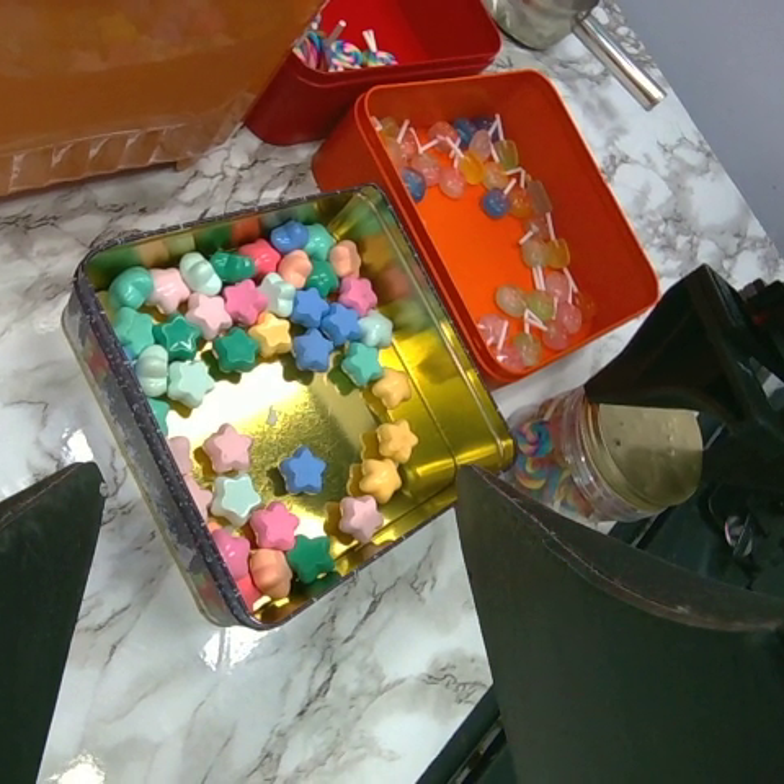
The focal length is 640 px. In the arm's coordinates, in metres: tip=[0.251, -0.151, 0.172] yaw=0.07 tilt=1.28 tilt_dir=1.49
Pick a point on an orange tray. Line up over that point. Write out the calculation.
Orange tray: pixel (469, 252)
Where the gripper would land: (133, 558)
Gap right in the picture: about 0.206 m
Gap up in the picture: about 0.214 m
Picture right, in the arm's axes = (cos(yaw), sin(yaw)) = (cos(0.07), sin(0.07)) = (0.998, 0.070)
Picture up, in the arm's axes = (-sin(yaw), cos(yaw)) = (-0.070, 0.998)
Move = gap right * picture right + gap up * picture up = 0.206 * (0.998, 0.070) + 0.214 * (-0.070, 0.998) = (0.191, 0.228) m
Goal = tip + move = (0.251, -0.151) + (0.191, 0.228) = (0.442, 0.077) m
Distance to move = sqrt(0.191^2 + 0.228^2) = 0.297 m
Lined up before the move (within 0.02 m)? 0.297 >= 0.02, so no
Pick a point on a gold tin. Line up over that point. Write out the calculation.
Gold tin: pixel (276, 404)
Where the gripper would land: (133, 558)
Gap right in the picture: about 0.065 m
Gap up in the picture: about 0.080 m
Picture right, in the arm's axes = (cos(yaw), sin(yaw)) = (cos(0.07), sin(0.07)) = (0.998, 0.070)
Picture up, in the arm's axes = (-sin(yaw), cos(yaw)) = (-0.070, 0.998)
Move = gap right * picture right + gap up * picture up = 0.065 * (0.998, 0.070) + 0.080 * (-0.070, 0.998) = (0.059, 0.084) m
Goal = tip + move = (0.251, -0.151) + (0.059, 0.084) = (0.310, -0.067) m
Distance to move = sqrt(0.059^2 + 0.084^2) = 0.103 m
Lined up before the move (within 0.02 m)? 0.103 >= 0.02, so no
